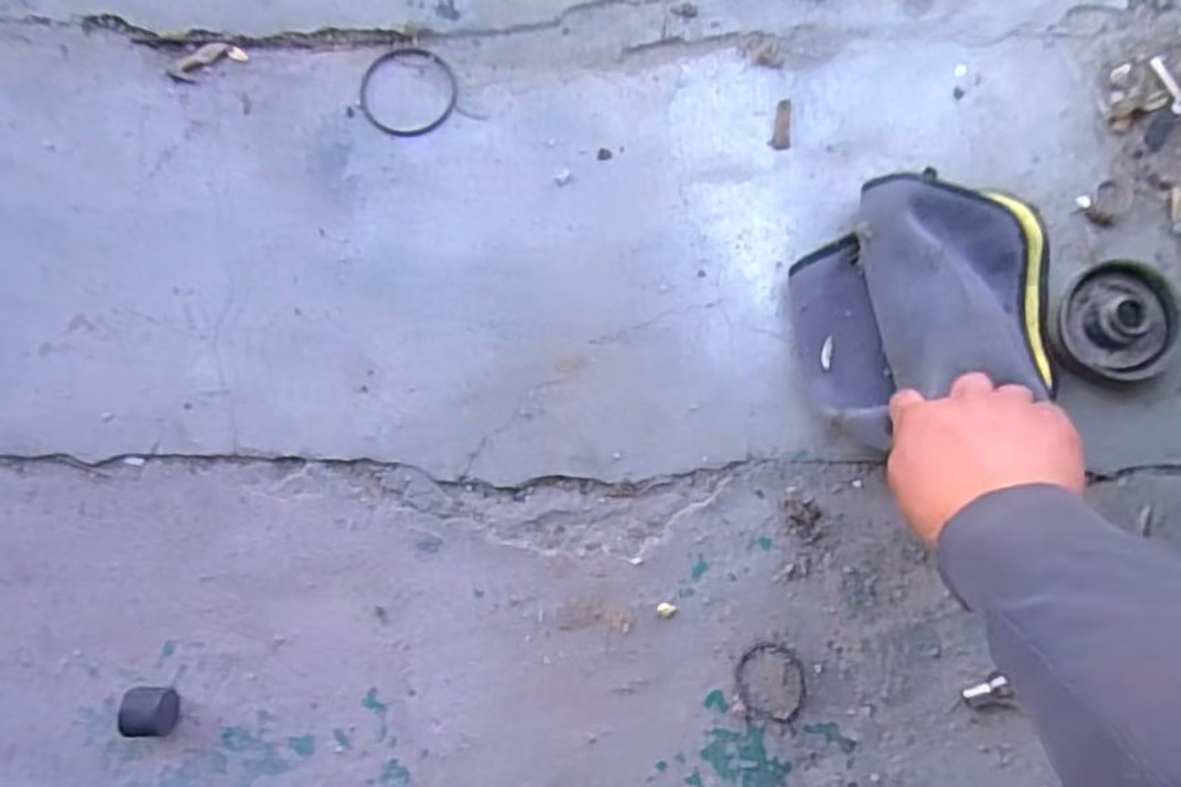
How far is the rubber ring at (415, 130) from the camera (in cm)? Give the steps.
Edges: (357, 94), (459, 93)
True size ~ 8.3 cm
Size in the image = sqrt((459 - 357)**2 + (94 - 93)**2) = 102 px
Focal length ~ 770 px
Distance from the camera = focal length * true size / size in the image = 770 * 8.3 / 102 = 62.7 cm
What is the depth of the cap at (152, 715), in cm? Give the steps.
Edges: (117, 711), (180, 711)
True size ~ 4.7 cm
Size in the image = 180 - 117 = 63 px
Distance from the camera = focal length * true size / size in the image = 770 * 4.7 / 63 = 57.4 cm
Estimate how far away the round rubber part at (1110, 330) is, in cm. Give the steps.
Edges: (1117, 259), (1117, 386)
True size ~ 9.1 cm
Size in the image = 386 - 259 = 127 px
Distance from the camera = focal length * true size / size in the image = 770 * 9.1 / 127 = 55.2 cm
